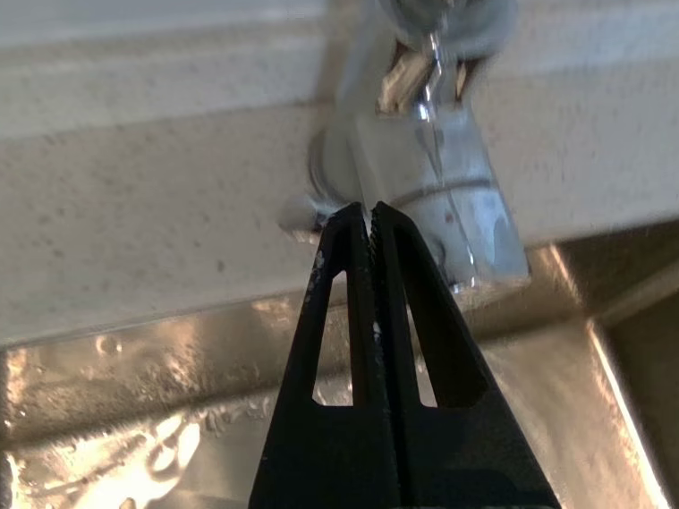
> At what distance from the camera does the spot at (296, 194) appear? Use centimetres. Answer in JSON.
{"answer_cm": 28.5}
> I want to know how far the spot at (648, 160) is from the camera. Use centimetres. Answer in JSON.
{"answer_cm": 33.6}
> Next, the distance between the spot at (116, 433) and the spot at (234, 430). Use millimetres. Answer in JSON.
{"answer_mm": 89}
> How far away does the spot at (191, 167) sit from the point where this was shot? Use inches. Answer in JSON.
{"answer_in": 11.0}
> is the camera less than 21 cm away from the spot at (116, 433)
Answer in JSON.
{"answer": false}
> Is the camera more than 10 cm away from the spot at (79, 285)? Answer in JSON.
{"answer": true}
